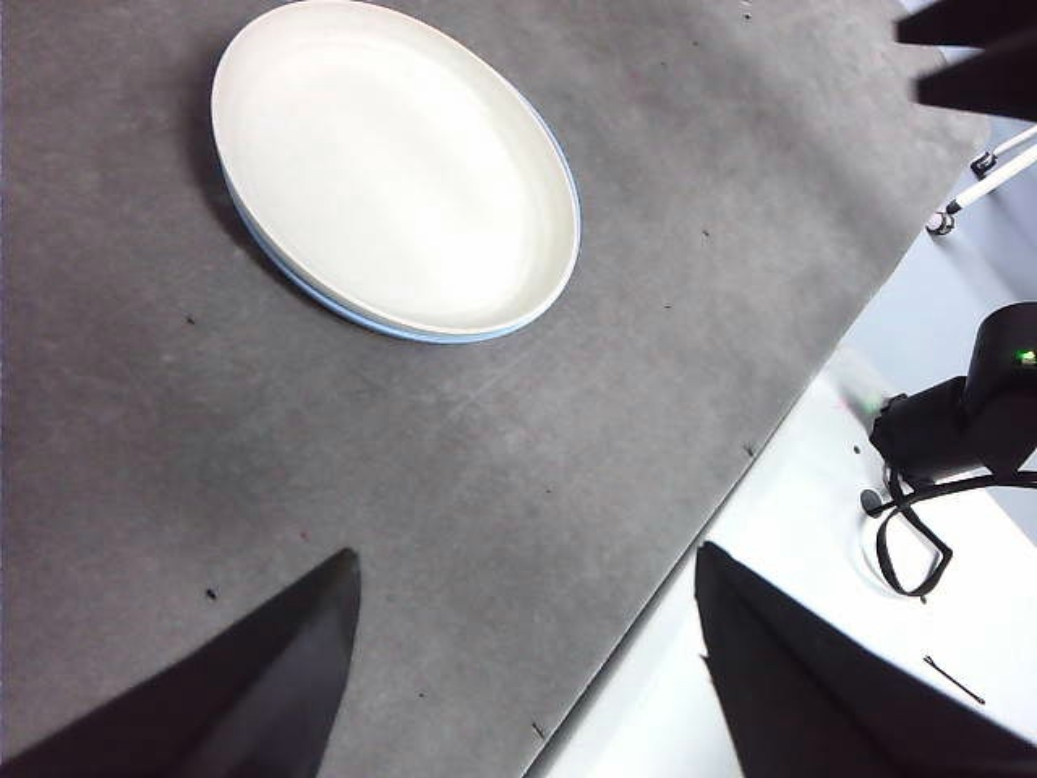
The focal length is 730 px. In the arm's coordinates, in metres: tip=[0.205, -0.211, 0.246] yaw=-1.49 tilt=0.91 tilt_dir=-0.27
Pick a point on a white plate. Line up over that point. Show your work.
White plate: at (409, 187)
Going straight down, the gripper lands at: (314, 693)
Offset right in the image ≈ 0.014 m
Offset up in the image ≈ 0.265 m
Image right, in the arm's axes = (cos(yaw), sin(yaw)) = (cos(-1.49), sin(-1.49)) = (0.081, -0.997)
Image up, in the arm's axes = (-sin(yaw), cos(yaw)) = (0.997, 0.081)
Move = offset right × image right + offset up × image up = 0.014 × (0.081, -0.997) + 0.265 × (0.997, 0.081) = (0.265, 0.008) m
Goal = tip + move = (0.205, -0.211) + (0.265, 0.008) = (0.470, -0.203) m
Length of the move = √(0.265² + 0.008²) = 0.265 m
Lined up to begin with (within 0.02 m)? 0.265 ≥ 0.02, so no
